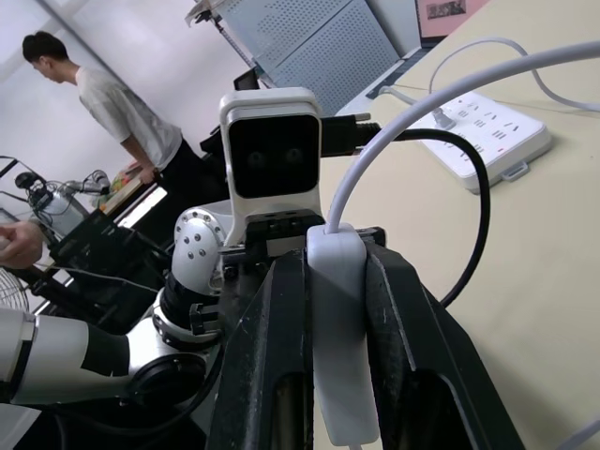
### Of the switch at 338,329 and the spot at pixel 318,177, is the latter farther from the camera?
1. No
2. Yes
2.

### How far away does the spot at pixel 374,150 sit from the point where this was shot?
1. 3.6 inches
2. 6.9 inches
1.

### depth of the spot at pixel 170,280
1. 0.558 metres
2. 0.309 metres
2.

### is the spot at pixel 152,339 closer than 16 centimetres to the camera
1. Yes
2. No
2.

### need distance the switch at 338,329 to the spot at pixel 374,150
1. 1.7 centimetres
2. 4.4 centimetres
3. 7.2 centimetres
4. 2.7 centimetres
2.

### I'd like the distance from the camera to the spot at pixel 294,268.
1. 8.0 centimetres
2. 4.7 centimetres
1.

